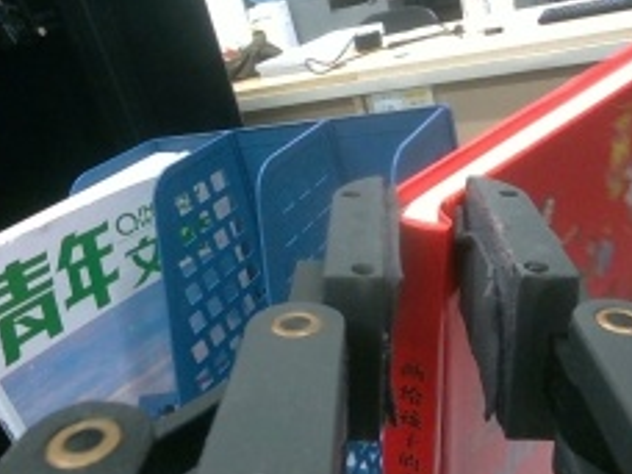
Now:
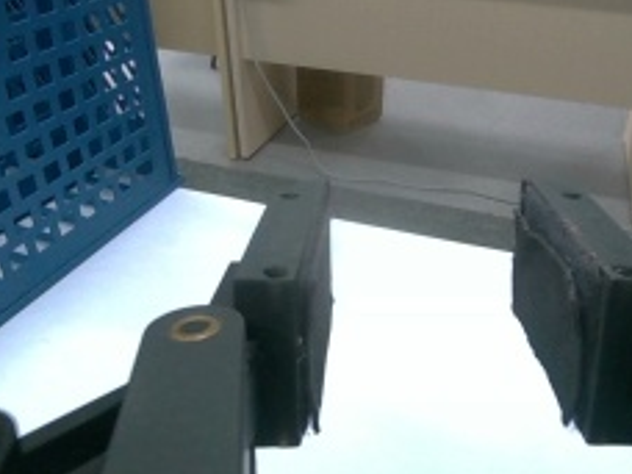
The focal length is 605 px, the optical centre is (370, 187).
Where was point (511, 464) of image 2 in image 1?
out of view
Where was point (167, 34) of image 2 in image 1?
hidden
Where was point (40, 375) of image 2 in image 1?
out of view
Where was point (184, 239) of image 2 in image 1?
out of view
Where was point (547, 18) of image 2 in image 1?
out of view
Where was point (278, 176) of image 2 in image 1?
hidden
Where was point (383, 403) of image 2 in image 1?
out of view
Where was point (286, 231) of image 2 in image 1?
on the gripper
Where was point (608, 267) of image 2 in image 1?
on the gripper
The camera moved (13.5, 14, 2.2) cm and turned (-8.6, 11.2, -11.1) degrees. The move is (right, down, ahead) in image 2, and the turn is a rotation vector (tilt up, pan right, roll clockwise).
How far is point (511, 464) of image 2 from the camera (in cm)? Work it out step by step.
Match in image 1: out of view, so can't triangulate
Estimated depth ≈ 26.5 cm
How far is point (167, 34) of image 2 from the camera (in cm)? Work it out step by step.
Match in image 1: hidden, so can't triangulate
Estimated depth ≈ 175.9 cm
